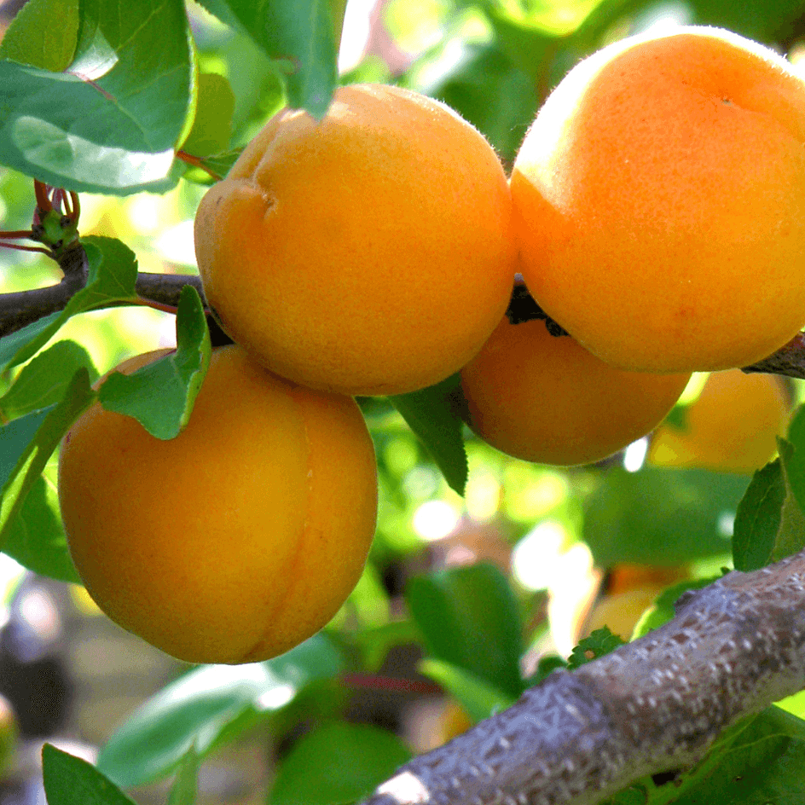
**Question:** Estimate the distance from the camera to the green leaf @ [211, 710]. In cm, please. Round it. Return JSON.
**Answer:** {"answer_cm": 38}

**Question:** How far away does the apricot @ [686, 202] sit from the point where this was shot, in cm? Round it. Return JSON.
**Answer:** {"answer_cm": 20}

